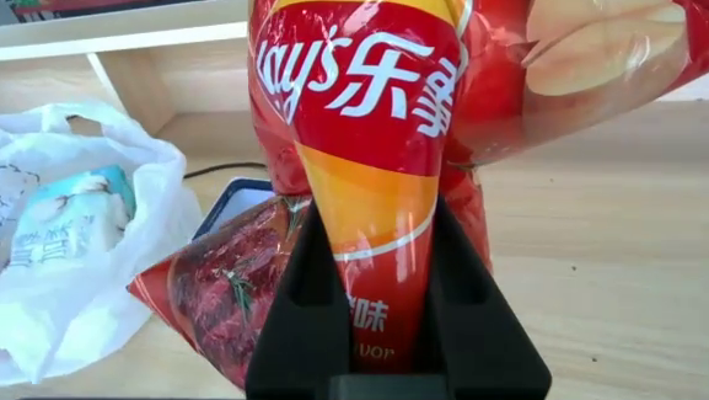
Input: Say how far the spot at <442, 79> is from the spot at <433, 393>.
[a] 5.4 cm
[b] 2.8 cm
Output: [a] 5.4 cm
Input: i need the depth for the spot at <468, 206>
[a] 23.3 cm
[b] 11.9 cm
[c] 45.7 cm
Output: [b] 11.9 cm
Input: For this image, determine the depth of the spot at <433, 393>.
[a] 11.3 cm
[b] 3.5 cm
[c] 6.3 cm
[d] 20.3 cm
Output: [c] 6.3 cm
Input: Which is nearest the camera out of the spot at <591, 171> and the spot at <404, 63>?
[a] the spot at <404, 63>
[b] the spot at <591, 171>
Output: [a] the spot at <404, 63>
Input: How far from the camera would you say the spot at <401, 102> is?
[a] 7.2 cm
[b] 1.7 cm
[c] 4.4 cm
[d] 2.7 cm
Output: [a] 7.2 cm
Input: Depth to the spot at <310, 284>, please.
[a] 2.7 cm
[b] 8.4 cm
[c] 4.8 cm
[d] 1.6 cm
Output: [b] 8.4 cm
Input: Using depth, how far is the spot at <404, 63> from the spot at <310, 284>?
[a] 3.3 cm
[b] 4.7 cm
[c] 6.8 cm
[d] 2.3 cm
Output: [b] 4.7 cm
